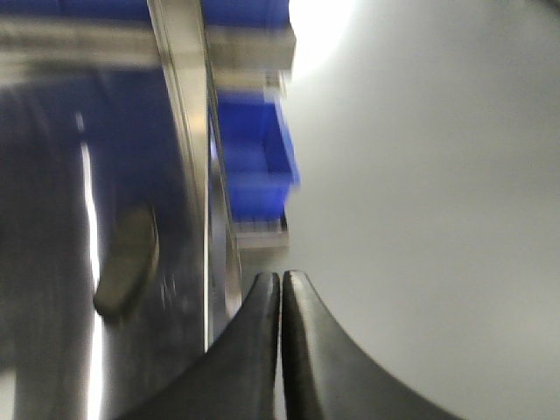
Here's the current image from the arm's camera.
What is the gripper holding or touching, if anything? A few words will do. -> Nothing that I can see
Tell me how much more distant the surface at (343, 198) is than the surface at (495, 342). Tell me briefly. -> by 0.33 m
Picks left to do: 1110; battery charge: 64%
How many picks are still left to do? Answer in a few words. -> 1110 picks
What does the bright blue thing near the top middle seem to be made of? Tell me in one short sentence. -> It looks like it's made of plastic.
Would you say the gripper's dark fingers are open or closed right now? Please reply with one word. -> Closed
